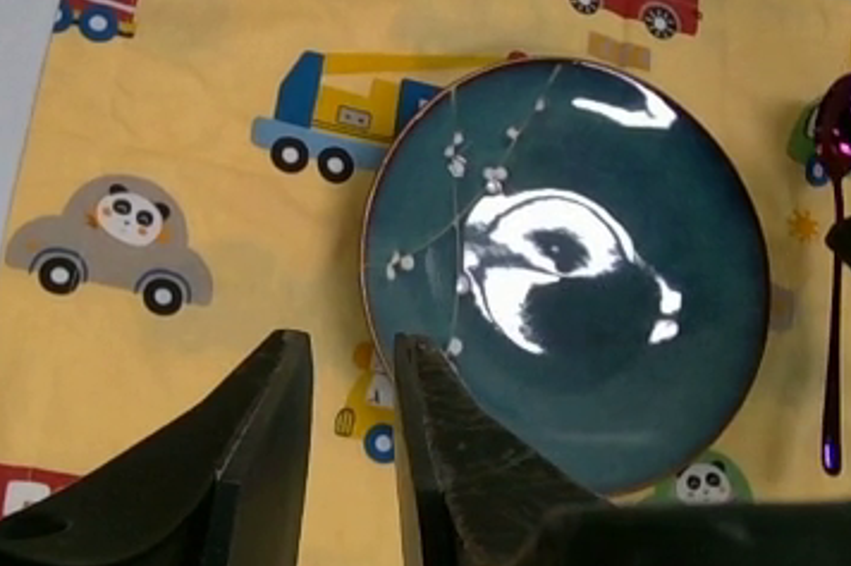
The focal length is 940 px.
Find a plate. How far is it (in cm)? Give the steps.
Position in the image: (562, 232)
Endpoints: (396, 146), (754, 371)
Size in the image = √((754 - 396)² + (371 - 146)²) = 423 px
Real size ≈ 21.0 cm
Depth = focal length × real size / size in the image = 940 × 21.0 / 423 = 46.7 cm
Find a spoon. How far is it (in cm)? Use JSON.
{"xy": [849, 113], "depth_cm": 50.2}
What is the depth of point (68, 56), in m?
0.431
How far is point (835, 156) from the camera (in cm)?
50.4
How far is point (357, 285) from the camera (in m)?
0.445
